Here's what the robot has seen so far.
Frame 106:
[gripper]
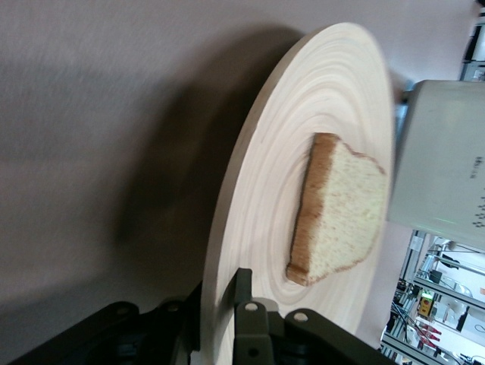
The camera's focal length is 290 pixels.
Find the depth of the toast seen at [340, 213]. 0.249 m, roughly.
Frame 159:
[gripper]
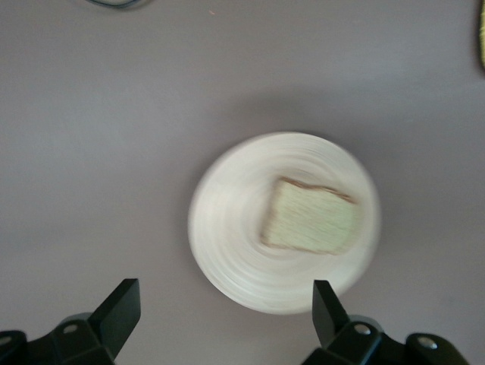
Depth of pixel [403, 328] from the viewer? Approximately 0.589 m.
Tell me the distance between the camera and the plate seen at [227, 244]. 0.481 m from the camera.
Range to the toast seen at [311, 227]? The toast seen at [311, 227] sits about 0.475 m away.
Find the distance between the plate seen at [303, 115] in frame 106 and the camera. Looks like 0.202 m.
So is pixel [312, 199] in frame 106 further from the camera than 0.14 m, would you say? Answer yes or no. Yes
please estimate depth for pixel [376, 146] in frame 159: 0.498 m from the camera.
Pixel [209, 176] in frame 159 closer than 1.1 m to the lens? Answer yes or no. Yes
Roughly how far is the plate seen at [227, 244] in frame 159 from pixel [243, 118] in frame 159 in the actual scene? Estimated: 0.203 m.
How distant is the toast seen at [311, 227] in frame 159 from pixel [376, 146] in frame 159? The distance is about 0.178 m.
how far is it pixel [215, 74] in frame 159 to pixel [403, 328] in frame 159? Best guess: 0.601 m.
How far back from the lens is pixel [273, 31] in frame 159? That's 0.435 m.
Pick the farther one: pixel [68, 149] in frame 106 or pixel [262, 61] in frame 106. That's pixel [262, 61] in frame 106.
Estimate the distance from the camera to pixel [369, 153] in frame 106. 0.302 m.
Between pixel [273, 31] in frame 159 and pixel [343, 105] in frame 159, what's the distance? That's roughly 0.158 m.
